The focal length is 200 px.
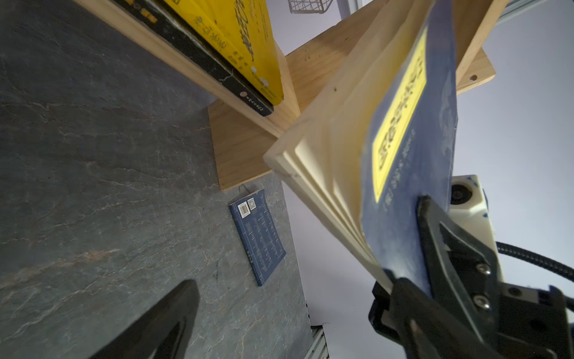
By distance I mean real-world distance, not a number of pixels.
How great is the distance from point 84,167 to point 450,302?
14.22 inches

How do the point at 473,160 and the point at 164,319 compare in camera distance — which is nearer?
the point at 164,319

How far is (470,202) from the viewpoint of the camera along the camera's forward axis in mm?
174

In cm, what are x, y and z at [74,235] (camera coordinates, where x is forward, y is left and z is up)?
(21.4, 22.9, -5.8)

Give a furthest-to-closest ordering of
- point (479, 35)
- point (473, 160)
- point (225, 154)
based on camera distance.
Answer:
point (473, 160) → point (225, 154) → point (479, 35)

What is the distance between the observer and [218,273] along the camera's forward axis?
0.36 m

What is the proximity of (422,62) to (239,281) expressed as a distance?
0.43 meters

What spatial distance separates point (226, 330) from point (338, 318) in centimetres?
44.7

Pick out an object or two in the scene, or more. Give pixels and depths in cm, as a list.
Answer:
- black book (217, 69): 14.3 cm

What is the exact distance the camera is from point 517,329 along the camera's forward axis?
0.12 m

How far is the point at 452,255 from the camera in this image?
0.13 metres

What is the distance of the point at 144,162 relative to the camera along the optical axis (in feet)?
1.00

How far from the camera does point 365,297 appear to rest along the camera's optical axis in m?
0.64

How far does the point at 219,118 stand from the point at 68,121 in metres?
0.25

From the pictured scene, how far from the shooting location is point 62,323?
0.619 ft

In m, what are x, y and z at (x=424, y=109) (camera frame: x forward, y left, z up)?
(0.128, -0.085, 0.040)

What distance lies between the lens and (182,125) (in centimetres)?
39.5

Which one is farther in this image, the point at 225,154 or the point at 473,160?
the point at 473,160
